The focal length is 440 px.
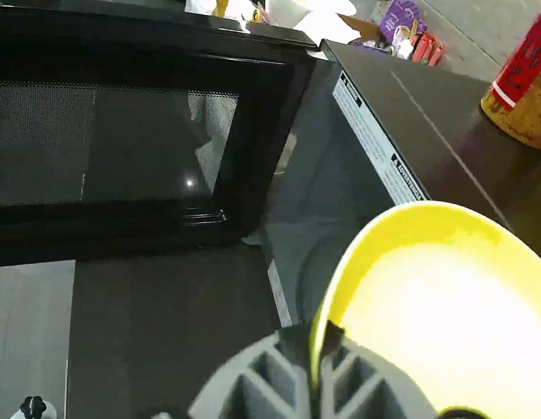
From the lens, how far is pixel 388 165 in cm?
33.6

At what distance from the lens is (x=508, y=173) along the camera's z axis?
0.357 metres

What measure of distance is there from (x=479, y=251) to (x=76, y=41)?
340 millimetres

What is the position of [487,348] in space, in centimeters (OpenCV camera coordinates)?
(9.7, 6.2, 18.1)

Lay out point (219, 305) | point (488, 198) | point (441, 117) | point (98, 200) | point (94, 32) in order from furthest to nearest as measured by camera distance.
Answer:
point (219, 305)
point (98, 200)
point (441, 117)
point (94, 32)
point (488, 198)

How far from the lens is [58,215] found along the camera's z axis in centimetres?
48.4

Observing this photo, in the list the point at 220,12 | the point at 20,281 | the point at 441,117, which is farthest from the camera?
the point at 20,281

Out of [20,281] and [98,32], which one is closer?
[98,32]

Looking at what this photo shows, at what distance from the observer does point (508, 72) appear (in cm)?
41.1

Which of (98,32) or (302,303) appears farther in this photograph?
(302,303)

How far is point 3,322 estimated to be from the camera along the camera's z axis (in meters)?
1.289

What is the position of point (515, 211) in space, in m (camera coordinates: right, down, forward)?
(0.188, 0.001, 0.312)

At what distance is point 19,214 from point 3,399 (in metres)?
0.964

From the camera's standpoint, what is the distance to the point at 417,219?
17.9 cm

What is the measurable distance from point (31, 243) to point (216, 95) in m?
0.264

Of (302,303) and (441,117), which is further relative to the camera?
(302,303)

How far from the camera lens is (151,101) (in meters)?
0.426

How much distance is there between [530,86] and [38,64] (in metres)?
0.446

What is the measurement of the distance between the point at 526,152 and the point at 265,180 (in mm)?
300

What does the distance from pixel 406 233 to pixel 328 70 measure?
300 mm

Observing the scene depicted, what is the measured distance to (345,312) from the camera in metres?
0.156

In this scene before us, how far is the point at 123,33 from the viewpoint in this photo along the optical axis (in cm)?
35.7

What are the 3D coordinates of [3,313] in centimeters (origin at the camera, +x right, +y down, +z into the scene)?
(-83.3, 31.9, 130.8)
